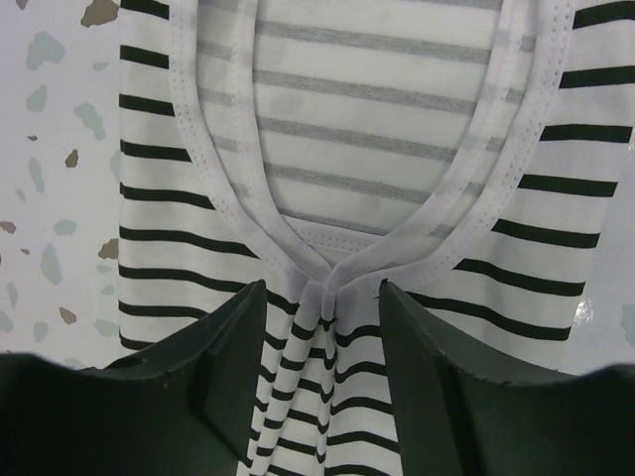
**Question:** Let me check the distance from the surface at (x=226, y=416) to the surface at (x=260, y=413). Give it in meters. Just the number.
**Answer:** 0.117

**Question:** Answer this for the image: the surface at (x=331, y=382) closer to the camera than the surface at (x=226, y=416)?
**Answer:** no

**Question:** Based on this photo, what's the distance between the surface at (x=206, y=329) and the surface at (x=437, y=229) (meters)? Just the number.
**Answer:** 0.102

**Question:** Which object has the greater depth, the surface at (x=260, y=413) or the surface at (x=235, y=417)?
**Answer:** surface at (x=260, y=413)

